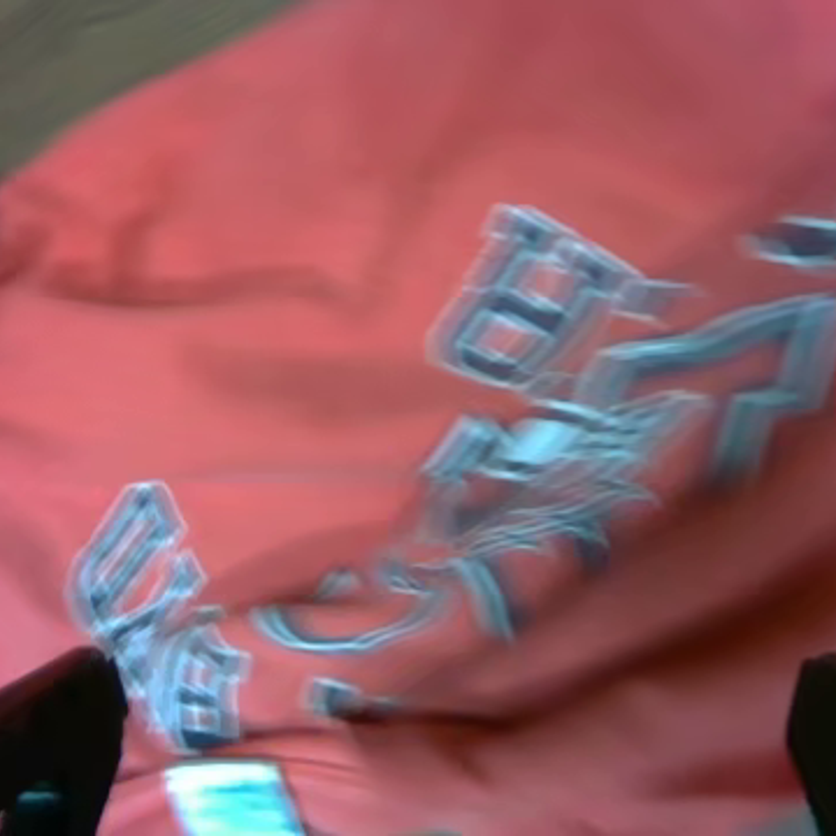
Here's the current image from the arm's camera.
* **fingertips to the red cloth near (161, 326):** 0.187 metres.
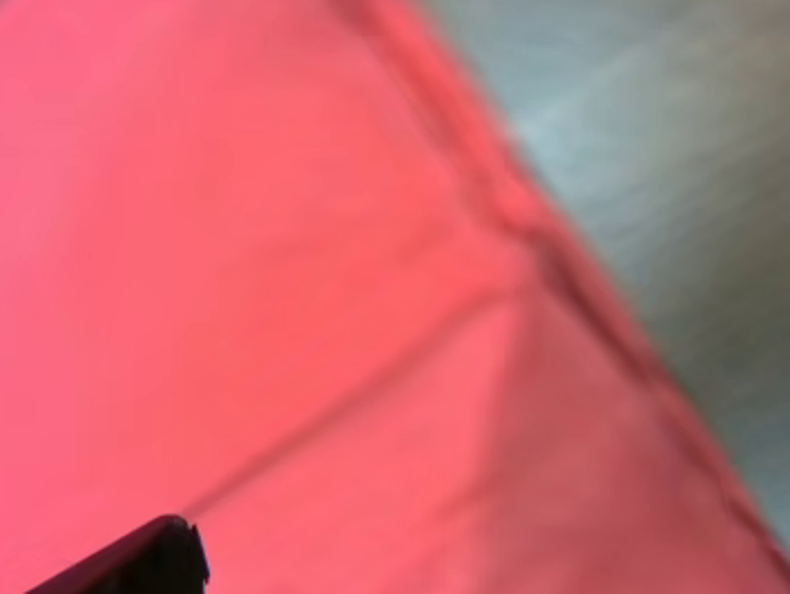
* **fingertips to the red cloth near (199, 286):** 0.195 metres.
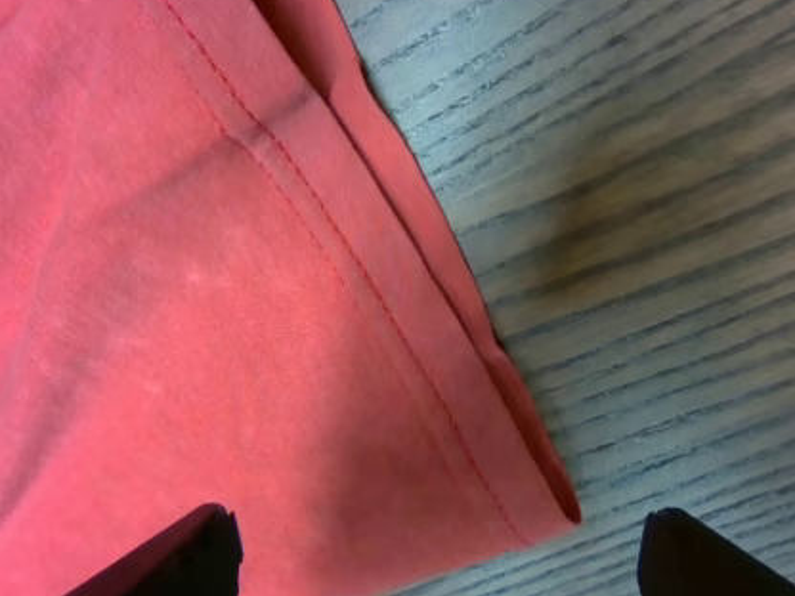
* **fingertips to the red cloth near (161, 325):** 0.093 metres.
